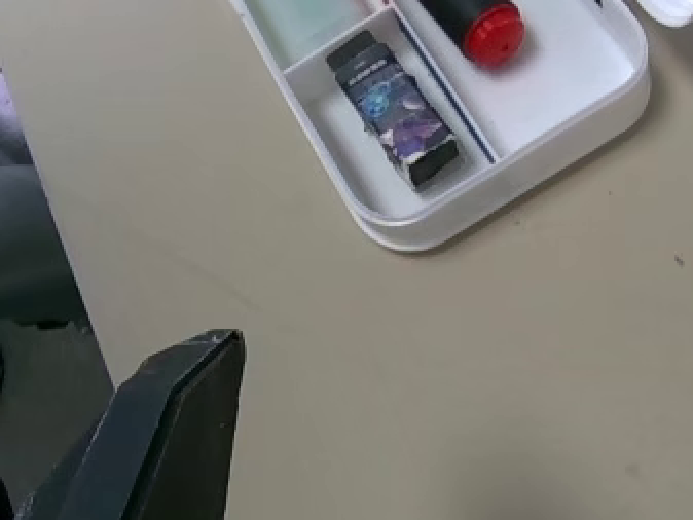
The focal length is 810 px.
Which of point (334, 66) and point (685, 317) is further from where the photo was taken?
point (334, 66)

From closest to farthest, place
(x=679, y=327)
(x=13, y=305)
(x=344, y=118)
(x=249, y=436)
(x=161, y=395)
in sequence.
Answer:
(x=161, y=395) → (x=679, y=327) → (x=249, y=436) → (x=344, y=118) → (x=13, y=305)

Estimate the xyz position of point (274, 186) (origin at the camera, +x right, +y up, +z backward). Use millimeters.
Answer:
(-20, 21, -235)

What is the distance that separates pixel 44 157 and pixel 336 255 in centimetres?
11.1

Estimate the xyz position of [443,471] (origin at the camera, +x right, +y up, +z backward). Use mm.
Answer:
(23, -50, -186)

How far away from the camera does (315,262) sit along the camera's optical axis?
22.0 cm

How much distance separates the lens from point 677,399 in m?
0.174

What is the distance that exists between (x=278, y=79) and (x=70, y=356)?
1.032 meters

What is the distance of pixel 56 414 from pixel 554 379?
1081 millimetres

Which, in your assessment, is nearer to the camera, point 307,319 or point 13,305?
point 307,319

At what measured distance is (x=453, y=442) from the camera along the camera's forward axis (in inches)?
7.39

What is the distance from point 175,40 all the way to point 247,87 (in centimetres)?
3.5

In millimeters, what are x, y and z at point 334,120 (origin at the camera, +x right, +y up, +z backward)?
(-3, 39, -234)

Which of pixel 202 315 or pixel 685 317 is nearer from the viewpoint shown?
pixel 685 317

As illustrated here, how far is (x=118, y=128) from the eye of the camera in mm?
263

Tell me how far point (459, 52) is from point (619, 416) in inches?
4.28

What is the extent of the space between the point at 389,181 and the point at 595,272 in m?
0.061

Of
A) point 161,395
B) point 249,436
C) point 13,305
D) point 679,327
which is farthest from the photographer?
point 13,305

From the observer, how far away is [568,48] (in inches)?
8.35

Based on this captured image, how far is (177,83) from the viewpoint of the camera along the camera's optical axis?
0.262m

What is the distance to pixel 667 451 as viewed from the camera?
0.170 metres

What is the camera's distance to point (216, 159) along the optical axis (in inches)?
9.66

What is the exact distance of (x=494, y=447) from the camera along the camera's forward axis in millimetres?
184
